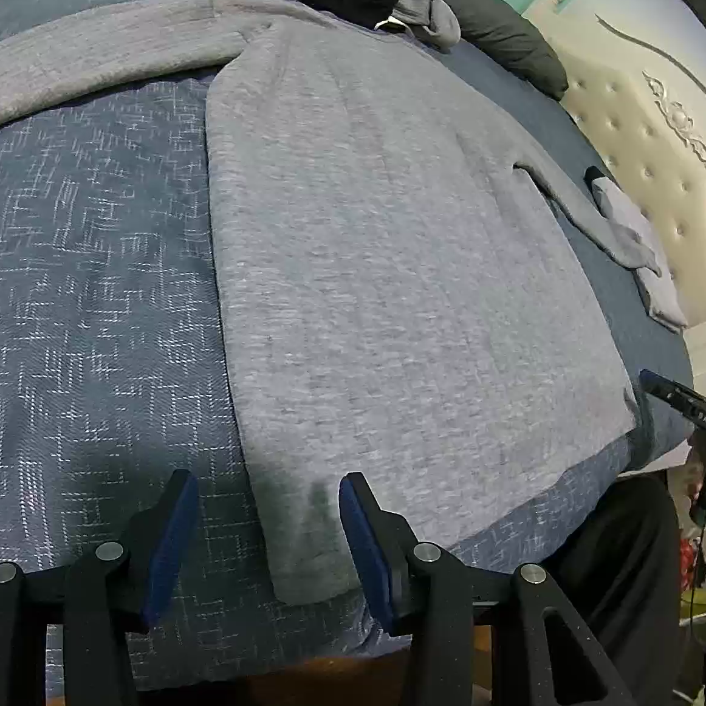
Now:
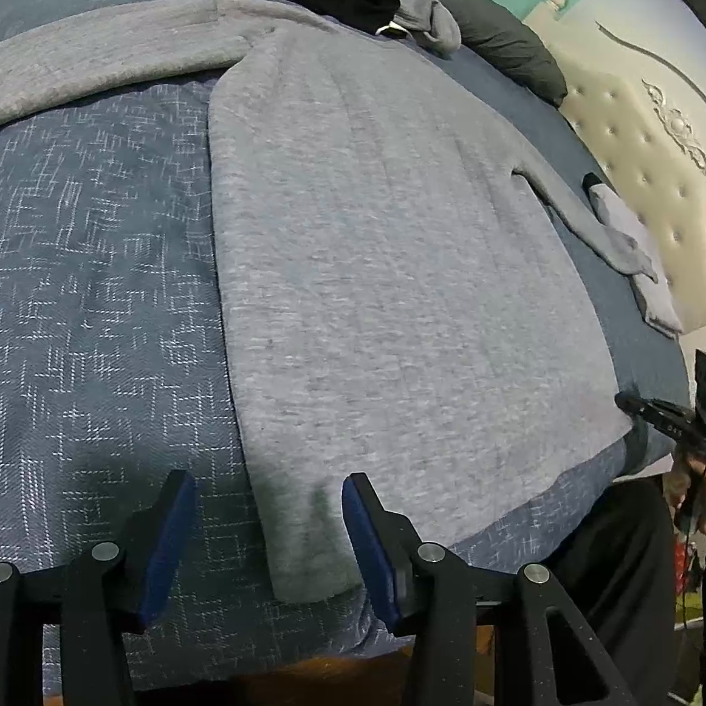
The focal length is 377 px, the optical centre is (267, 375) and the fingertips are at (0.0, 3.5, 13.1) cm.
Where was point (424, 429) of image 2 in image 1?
[427, 427]
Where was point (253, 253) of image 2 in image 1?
[251, 250]
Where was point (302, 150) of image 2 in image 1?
[301, 146]
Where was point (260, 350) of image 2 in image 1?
[259, 348]
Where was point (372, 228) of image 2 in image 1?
[373, 223]
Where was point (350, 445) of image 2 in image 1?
[352, 443]
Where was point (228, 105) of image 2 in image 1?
[225, 101]
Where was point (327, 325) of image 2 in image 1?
[327, 322]
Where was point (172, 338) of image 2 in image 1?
[170, 337]
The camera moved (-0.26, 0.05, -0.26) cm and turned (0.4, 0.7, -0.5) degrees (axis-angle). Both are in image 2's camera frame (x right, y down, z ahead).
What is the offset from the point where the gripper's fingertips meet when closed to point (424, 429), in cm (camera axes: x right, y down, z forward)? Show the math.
In image 1: (427, 427)
Lens distortion: small
Corrected for the turn = (427, 427) rotated by (-0.4, -0.7, 0.5) degrees = (421, 431)
Shift in x = 421 − 424 = -3 px, too small to triangulate
Depth ≈ 18.9 cm
Right of the camera ≈ 8.4 cm
Down from the camera ≈ 2.9 cm
Offset = (right, down, depth) − fingertips = (8.4, 2.9, 18.9) − (0.0, 3.5, 13.1) = (8.4, -0.6, 5.8) cm
Between the fingers? no
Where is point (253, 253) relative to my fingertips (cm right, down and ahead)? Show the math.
In image 1: (251, 250)
Lens distortion: small
Corrected for the turn = (251, 250) rotated by (-0.4, -0.7, 0.5) degrees = (248, 253)
Shift in x = 248 − 253 = -5 px, too small to triangulate
Depth ≈ 19.0 cm
Right of the camera ≈ -0.8 cm
Down from the camera ≈ -6.4 cm
Offset = (right, down, depth) − fingertips = (-0.8, -6.4, 19.0) − (0.0, 3.5, 13.1) = (-0.8, -9.9, 5.9) cm
Between the fingers? no
